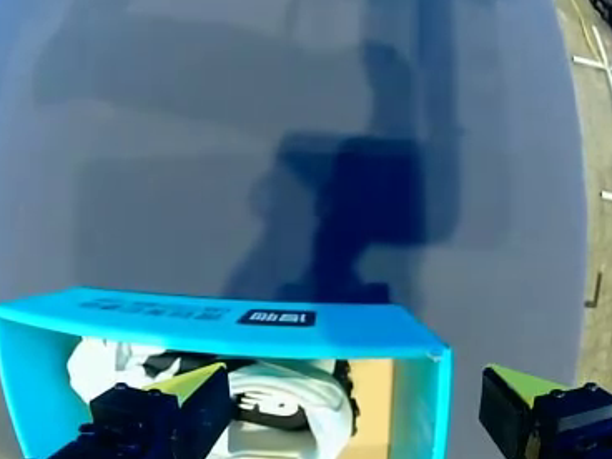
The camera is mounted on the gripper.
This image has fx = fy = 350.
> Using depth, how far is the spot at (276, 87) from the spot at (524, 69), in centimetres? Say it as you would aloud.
Twenty-nine centimetres
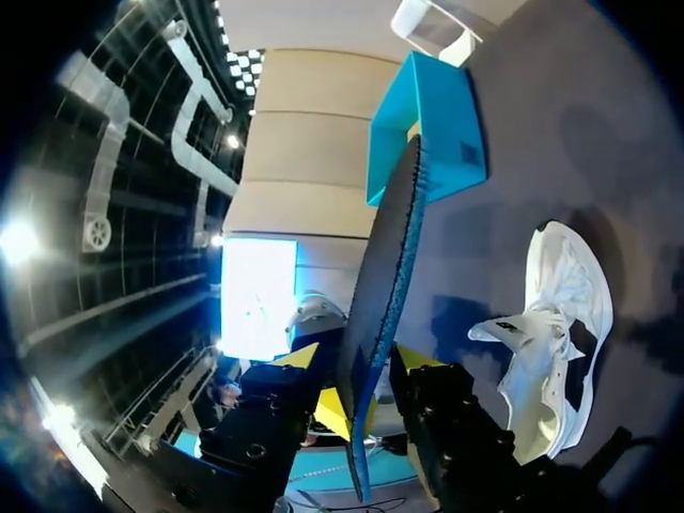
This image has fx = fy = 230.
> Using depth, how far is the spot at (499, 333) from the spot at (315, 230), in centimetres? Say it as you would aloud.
One hundred eighty-three centimetres
